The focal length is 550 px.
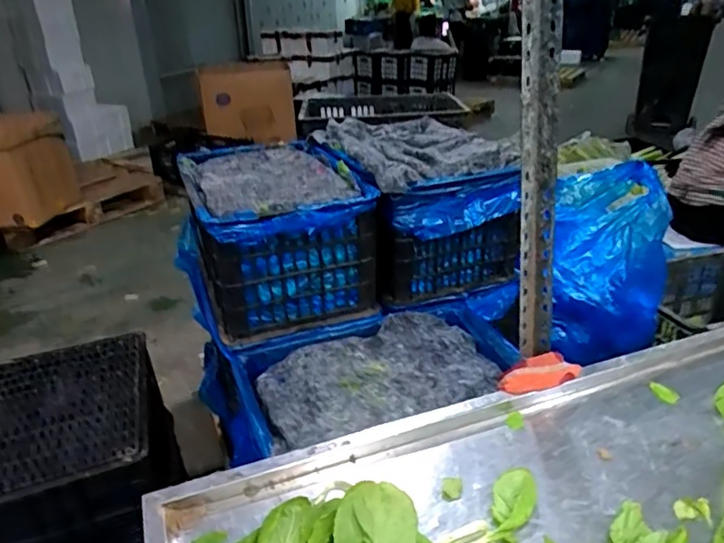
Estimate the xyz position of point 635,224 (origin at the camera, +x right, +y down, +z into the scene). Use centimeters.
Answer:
(58.4, -10.0, 118.5)

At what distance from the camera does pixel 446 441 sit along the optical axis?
64.3 cm

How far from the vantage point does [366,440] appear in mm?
632

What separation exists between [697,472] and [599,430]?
10.4 cm

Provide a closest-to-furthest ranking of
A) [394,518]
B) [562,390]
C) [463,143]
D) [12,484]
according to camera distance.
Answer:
[394,518], [562,390], [12,484], [463,143]

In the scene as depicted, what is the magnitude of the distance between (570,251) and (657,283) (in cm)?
19.9

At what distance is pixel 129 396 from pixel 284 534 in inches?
29.75

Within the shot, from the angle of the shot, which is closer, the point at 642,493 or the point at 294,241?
the point at 642,493

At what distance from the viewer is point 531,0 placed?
1.781 feet

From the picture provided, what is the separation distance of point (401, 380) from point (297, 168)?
1.736 ft

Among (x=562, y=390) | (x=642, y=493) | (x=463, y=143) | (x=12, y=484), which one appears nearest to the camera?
(x=642, y=493)

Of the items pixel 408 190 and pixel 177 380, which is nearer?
pixel 408 190

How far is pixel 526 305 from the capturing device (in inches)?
27.13

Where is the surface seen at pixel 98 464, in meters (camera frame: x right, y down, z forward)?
(-0.471, 0.345, 0.991)

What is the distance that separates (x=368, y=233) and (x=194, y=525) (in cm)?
66.3

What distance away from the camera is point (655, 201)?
1.17 meters

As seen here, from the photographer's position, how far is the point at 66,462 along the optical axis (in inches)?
39.97

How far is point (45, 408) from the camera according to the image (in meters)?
1.12

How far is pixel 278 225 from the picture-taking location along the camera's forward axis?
96.4 centimetres

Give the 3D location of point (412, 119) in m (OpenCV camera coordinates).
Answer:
(0.134, -0.405, 1.478)

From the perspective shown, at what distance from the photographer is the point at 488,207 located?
1.12 meters

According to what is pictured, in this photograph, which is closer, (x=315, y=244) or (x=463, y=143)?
(x=315, y=244)

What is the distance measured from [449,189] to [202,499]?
73.3cm
